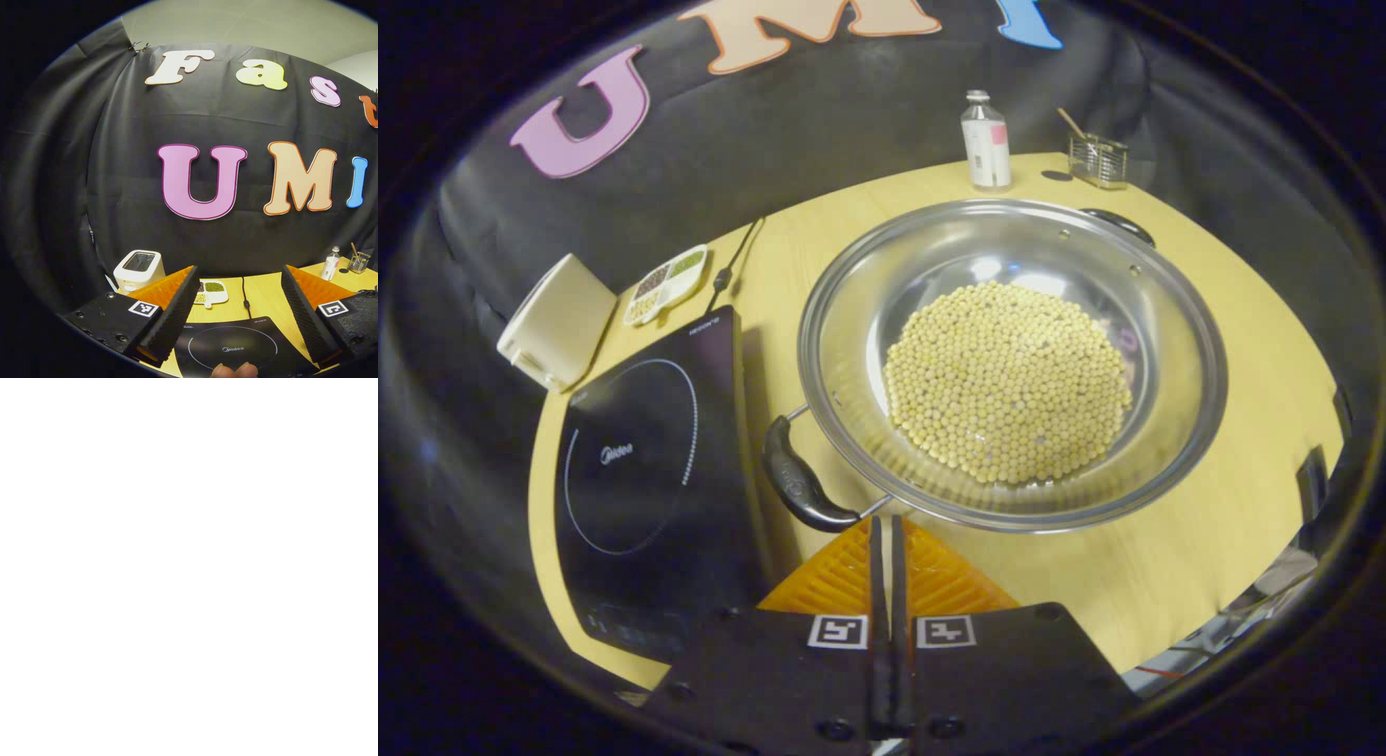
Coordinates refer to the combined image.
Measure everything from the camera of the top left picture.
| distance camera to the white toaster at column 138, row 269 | 425 millimeters |
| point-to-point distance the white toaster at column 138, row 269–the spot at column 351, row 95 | 1276 millimeters |
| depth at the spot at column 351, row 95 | 429 millimeters |
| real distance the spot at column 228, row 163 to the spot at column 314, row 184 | 346 millimeters |
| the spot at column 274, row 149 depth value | 499 millimeters |
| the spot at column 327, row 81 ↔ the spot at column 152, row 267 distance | 1152 millimeters |
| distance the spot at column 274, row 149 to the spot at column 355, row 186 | 477 millimeters |
